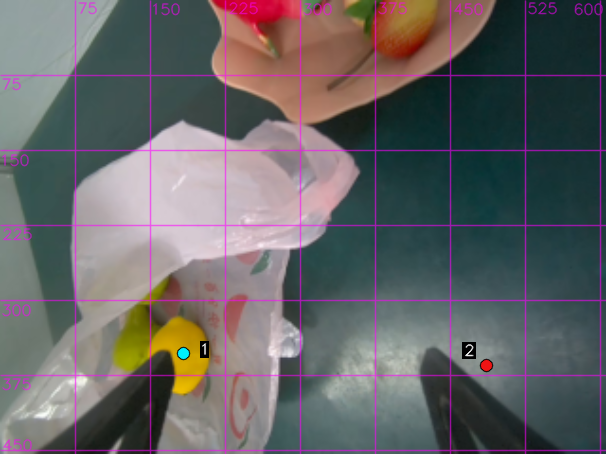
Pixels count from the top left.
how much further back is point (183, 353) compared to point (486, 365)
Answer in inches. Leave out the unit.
4.2
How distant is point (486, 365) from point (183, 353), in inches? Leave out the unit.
12.2
